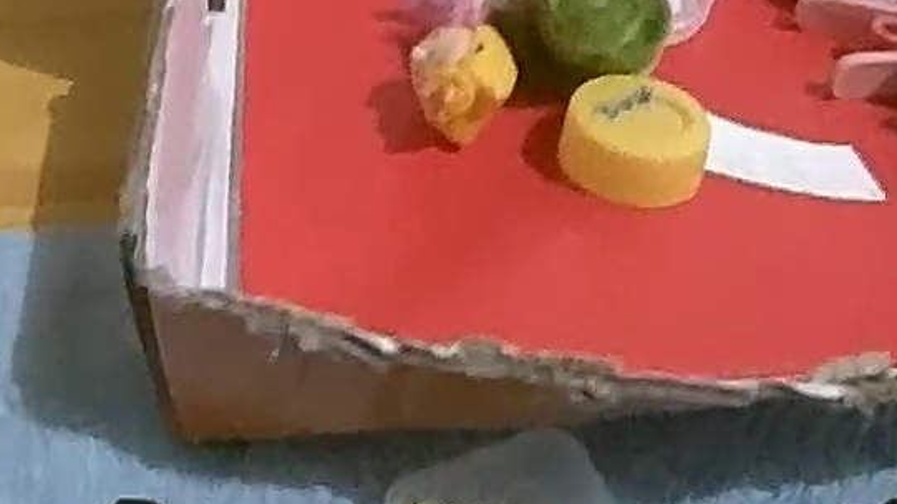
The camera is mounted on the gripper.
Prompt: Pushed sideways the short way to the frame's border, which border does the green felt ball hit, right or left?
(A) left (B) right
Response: B

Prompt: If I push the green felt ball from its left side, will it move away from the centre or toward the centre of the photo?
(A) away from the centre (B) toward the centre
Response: A

